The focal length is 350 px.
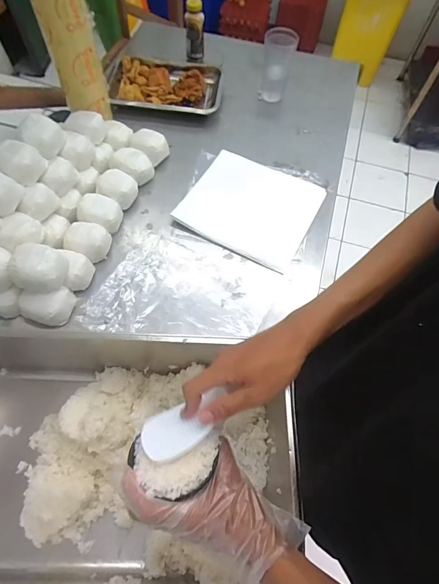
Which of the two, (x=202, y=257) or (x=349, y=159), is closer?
(x=202, y=257)

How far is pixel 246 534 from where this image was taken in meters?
0.329

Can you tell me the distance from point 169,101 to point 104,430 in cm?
84.0

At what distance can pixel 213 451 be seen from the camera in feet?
1.167

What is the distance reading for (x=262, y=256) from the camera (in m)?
0.721

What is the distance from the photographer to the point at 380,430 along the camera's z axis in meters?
0.447

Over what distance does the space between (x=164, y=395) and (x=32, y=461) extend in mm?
220

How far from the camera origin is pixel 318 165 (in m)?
0.888

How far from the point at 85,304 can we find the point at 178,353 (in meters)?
0.240

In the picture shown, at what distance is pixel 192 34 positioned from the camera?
0.996 m

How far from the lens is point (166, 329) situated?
648 millimetres

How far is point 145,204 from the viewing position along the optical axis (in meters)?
0.791

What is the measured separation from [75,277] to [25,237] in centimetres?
11.0

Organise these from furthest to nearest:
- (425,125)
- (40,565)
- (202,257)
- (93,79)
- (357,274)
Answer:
1. (425,125)
2. (93,79)
3. (202,257)
4. (40,565)
5. (357,274)

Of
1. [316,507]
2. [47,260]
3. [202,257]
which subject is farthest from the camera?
[202,257]

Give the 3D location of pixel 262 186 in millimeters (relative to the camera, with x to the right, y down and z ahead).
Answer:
(99, -244, 813)

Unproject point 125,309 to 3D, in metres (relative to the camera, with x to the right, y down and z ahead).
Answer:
(-0.177, 0.034, 0.663)

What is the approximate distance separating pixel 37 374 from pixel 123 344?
0.658ft

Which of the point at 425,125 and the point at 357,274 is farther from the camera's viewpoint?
the point at 425,125

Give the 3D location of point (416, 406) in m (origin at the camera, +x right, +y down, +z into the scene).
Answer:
(0.245, 0.143, 0.436)

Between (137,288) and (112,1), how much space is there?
114.8 centimetres

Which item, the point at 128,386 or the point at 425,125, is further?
the point at 425,125

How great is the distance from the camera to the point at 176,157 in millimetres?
865
